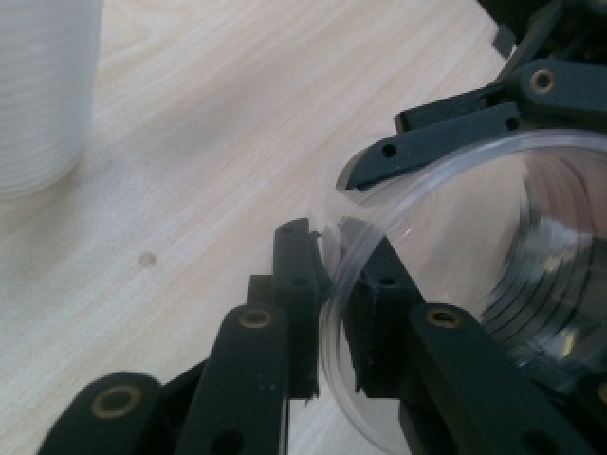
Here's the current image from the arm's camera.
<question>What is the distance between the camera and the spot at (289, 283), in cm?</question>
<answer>8.0</answer>
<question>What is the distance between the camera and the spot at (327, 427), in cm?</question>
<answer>17.1</answer>
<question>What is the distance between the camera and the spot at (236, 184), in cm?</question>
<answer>19.1</answer>
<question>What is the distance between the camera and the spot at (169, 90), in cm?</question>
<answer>19.1</answer>
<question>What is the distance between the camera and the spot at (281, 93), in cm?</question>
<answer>22.7</answer>
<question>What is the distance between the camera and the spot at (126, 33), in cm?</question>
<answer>19.0</answer>
